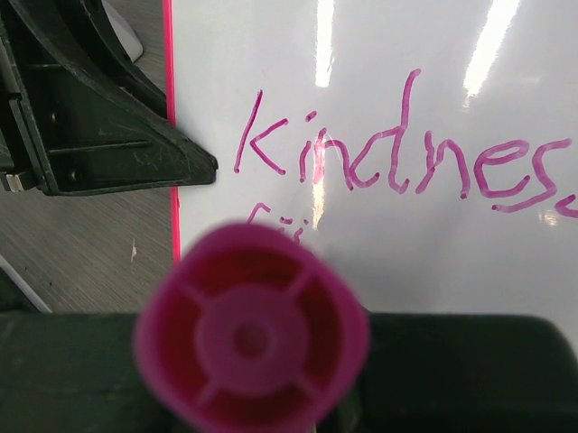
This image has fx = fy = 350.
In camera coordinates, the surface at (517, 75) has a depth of 114 millimetres.
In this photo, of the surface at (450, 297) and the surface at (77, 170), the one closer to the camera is the surface at (450, 297).
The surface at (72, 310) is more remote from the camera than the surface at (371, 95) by 216 millimetres.
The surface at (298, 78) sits 153 millimetres from the camera.
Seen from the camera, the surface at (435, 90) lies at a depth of 127 millimetres.
